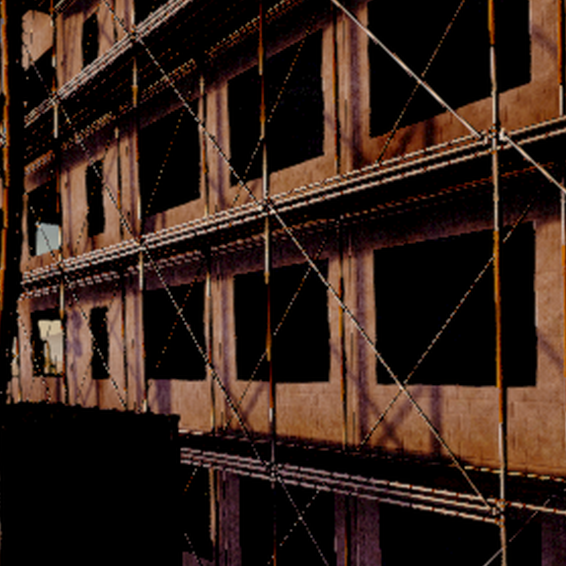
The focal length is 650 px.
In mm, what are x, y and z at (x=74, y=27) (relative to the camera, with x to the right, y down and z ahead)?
(-5881, -7184, 20560)

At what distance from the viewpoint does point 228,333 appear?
13808 millimetres

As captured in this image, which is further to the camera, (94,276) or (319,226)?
(94,276)

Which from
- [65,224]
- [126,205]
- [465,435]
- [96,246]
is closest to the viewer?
[465,435]

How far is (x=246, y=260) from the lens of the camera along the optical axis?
13416 millimetres

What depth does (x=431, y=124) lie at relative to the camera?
9.90 meters

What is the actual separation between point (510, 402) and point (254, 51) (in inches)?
341

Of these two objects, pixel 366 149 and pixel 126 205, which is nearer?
pixel 366 149

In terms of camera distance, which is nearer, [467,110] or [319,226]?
[467,110]

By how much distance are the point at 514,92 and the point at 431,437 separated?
16.4 feet

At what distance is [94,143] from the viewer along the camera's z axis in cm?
1928

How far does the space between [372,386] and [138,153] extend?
6.56m

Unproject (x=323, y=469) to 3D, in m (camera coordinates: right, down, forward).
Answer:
(0.61, 2.75, 9.22)

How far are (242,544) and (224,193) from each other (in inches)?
290

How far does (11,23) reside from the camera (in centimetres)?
1751

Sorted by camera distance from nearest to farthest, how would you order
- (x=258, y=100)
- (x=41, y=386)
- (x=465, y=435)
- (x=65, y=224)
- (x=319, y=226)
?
(x=465, y=435) < (x=319, y=226) < (x=258, y=100) < (x=65, y=224) < (x=41, y=386)

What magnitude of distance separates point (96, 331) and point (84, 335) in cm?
50

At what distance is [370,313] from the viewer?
1063cm

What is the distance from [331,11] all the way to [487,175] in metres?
4.99

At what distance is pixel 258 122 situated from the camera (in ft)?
59.1

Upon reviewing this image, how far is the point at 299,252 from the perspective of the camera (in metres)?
12.1

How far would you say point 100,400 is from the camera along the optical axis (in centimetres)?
1858

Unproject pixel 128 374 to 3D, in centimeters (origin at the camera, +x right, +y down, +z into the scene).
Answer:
(-396, 247, 1728)
